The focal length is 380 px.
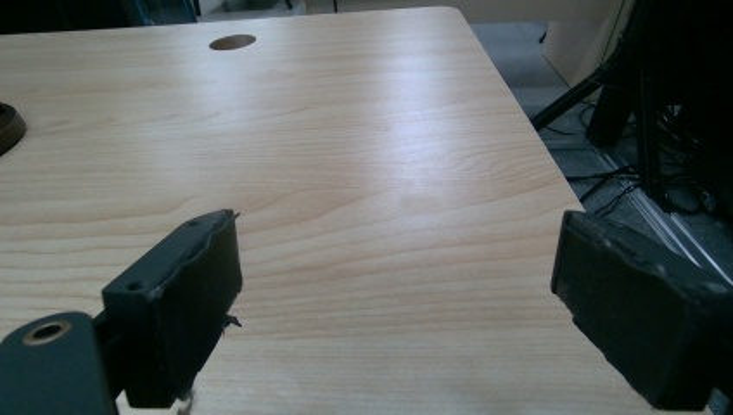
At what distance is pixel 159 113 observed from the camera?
28.2cm

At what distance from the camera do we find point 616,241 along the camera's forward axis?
74 mm

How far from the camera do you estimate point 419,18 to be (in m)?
0.43

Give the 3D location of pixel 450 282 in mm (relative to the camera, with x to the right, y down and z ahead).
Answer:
(34, 31, 152)

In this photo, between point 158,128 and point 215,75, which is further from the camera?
point 215,75

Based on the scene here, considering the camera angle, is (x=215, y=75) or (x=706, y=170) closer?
(x=215, y=75)

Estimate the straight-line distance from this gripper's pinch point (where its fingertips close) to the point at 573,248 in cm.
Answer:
4.8

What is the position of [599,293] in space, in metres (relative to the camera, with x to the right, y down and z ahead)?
(0.048, 0.018, 0.076)

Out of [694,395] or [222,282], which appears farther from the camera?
[222,282]

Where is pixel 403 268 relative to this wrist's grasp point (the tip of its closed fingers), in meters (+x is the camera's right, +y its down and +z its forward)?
(0.007, 0.020, 0.047)

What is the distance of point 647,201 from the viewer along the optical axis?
1.10 m

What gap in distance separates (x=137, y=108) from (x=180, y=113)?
42 mm

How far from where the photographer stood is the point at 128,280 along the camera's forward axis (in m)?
0.06

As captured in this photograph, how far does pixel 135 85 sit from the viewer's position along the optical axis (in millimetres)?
328

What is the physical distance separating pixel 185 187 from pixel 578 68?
1.88 m

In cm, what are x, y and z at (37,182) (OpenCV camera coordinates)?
(-19.6, -1.5, 22.3)

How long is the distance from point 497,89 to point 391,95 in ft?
0.26

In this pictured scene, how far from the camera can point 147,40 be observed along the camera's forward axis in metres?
0.42

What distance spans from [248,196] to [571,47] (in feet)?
6.33

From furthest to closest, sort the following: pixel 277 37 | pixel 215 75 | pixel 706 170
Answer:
1. pixel 706 170
2. pixel 277 37
3. pixel 215 75

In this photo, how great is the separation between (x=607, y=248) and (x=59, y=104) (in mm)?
391

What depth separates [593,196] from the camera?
1.14 metres

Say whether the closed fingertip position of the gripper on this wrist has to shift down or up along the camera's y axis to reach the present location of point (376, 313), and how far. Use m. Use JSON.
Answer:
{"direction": "down", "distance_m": 0.034}

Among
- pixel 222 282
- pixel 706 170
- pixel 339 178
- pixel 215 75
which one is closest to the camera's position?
pixel 222 282

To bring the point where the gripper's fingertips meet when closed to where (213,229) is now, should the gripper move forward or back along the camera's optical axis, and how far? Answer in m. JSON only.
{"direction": "back", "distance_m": 0.029}

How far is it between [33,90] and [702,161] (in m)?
1.45

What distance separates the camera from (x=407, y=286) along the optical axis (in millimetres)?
152
